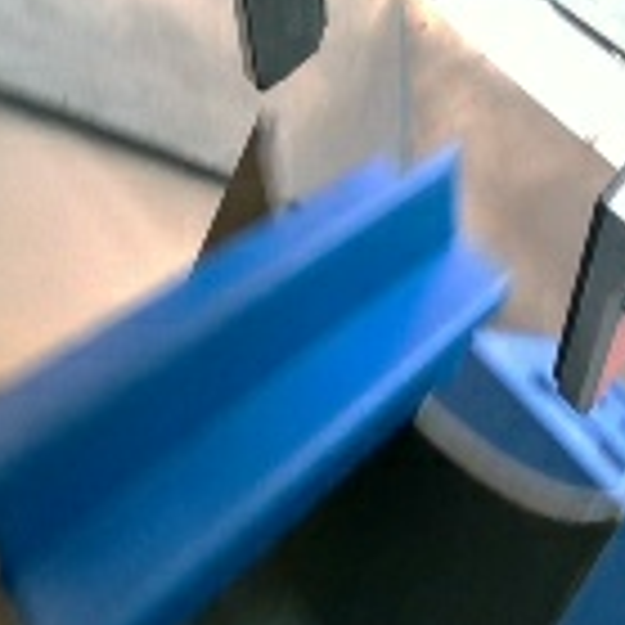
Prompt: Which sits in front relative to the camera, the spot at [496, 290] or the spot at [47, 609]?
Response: spot at [47, 609]

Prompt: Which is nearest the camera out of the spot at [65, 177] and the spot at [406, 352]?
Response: spot at [406, 352]

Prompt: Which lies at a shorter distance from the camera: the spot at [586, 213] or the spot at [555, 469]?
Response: spot at [555, 469]

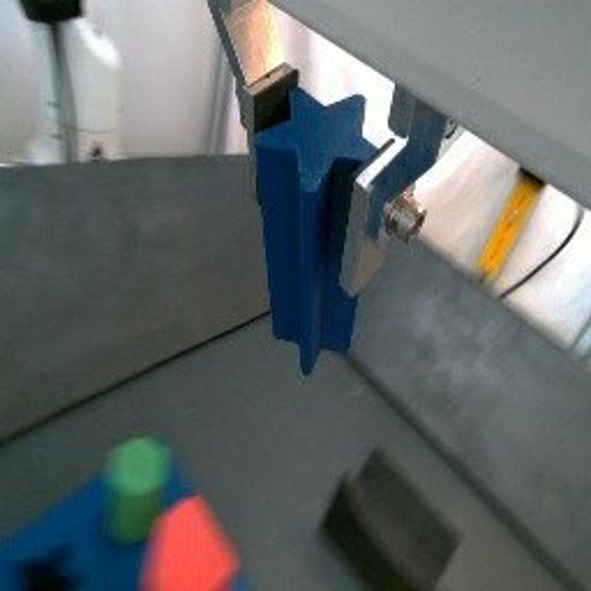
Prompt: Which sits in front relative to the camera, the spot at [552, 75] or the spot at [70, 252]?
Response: spot at [552, 75]

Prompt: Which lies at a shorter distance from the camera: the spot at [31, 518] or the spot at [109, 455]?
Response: spot at [31, 518]

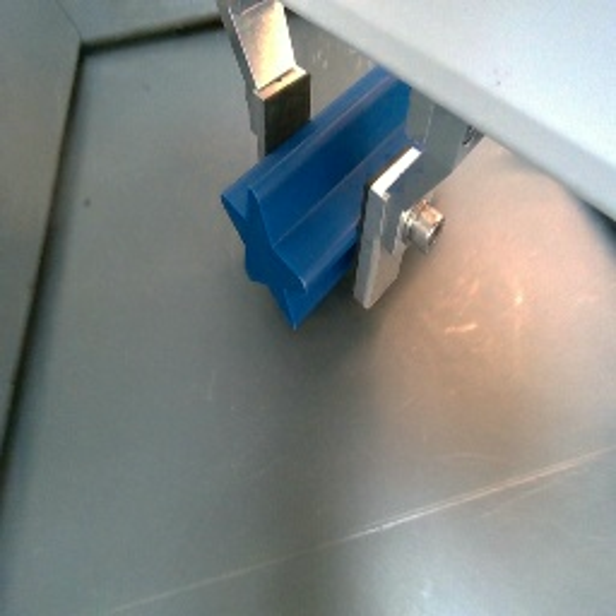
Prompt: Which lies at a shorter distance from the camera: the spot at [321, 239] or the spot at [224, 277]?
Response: spot at [321, 239]

